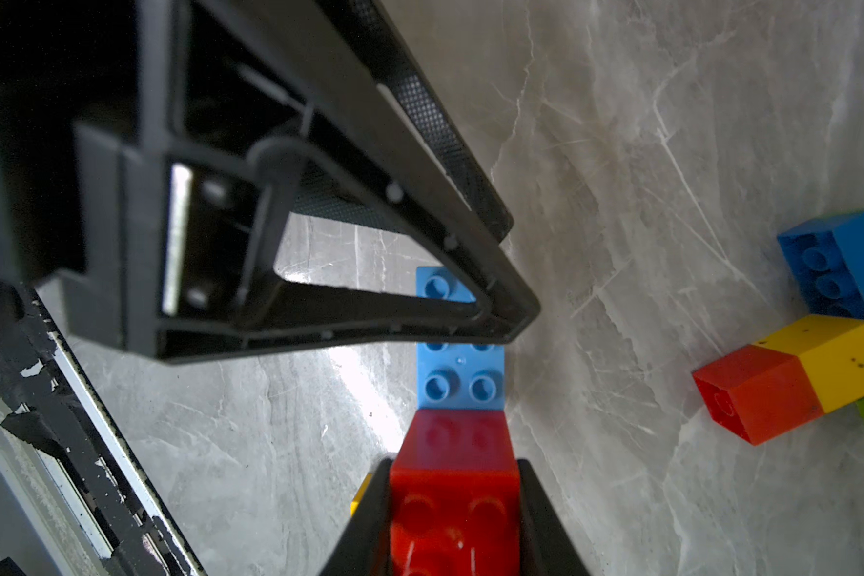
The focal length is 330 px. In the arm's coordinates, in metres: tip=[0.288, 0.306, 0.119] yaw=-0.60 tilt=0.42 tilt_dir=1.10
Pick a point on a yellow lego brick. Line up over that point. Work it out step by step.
Yellow lego brick: at (838, 348)
Spot straight below the gripper: (456, 479)
Error right in the picture ≈ 0.191 m
Error up in the picture ≈ 0.023 m
Picture right, in the arm's axes = (cos(yaw), sin(yaw)) = (cos(-0.60), sin(-0.60)) = (0.825, -0.565)
Picture up, in the arm's axes = (-sin(yaw), cos(yaw)) = (0.565, 0.825)
Move = error right × picture right + error up × picture up = 0.191 × (0.825, -0.565) + 0.023 × (0.565, 0.825) = (0.171, -0.089) m
Goal = tip + move = (0.288, 0.306) + (0.171, -0.089) = (0.459, 0.217) m
Distance to move = √(0.171² + (-0.089)²) = 0.193 m
Lined up before moving (within 0.02 m)? 0.193 ≥ 0.02, so no
